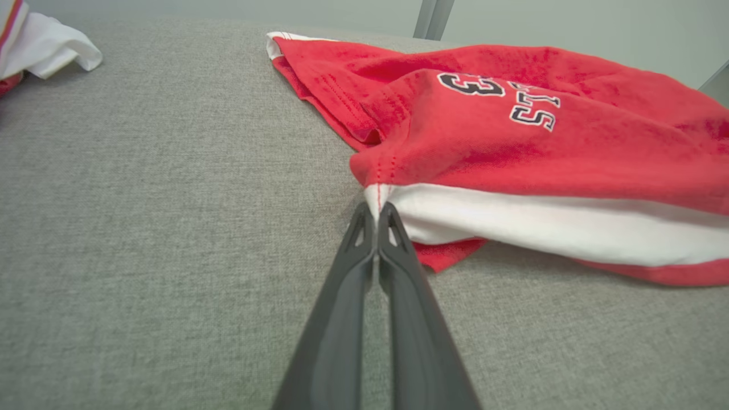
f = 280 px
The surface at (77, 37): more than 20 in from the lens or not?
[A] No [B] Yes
[A]
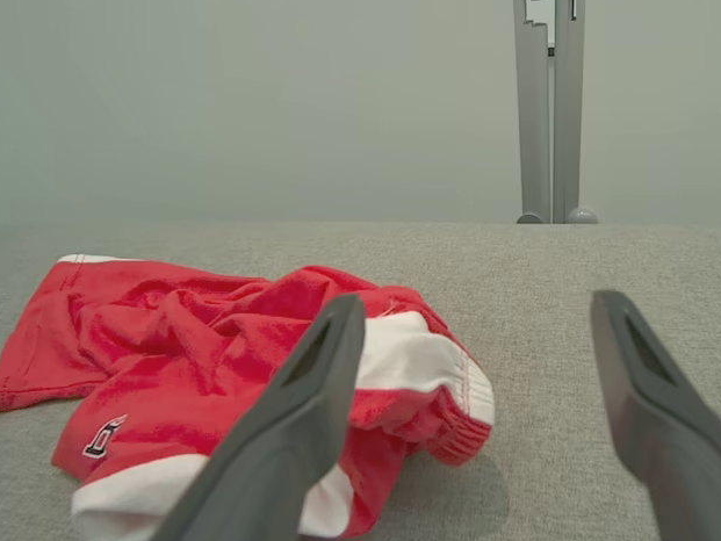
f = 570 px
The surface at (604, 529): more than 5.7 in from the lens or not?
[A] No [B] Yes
[B]
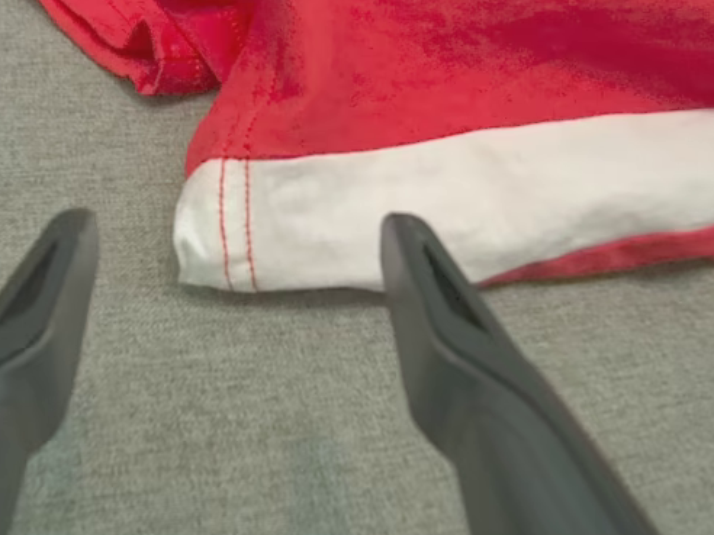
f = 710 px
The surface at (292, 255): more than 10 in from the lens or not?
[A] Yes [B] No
[B]
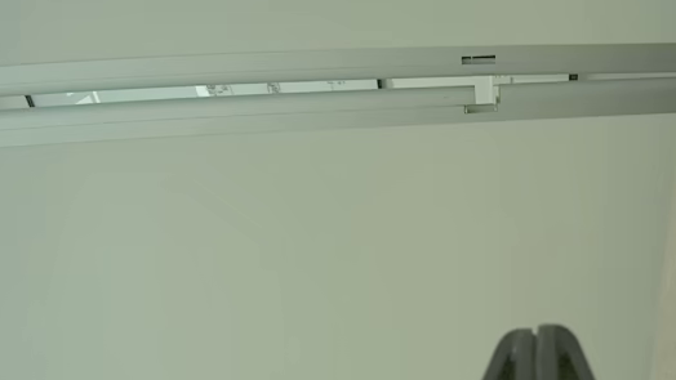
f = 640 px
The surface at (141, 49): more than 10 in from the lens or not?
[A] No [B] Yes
[B]
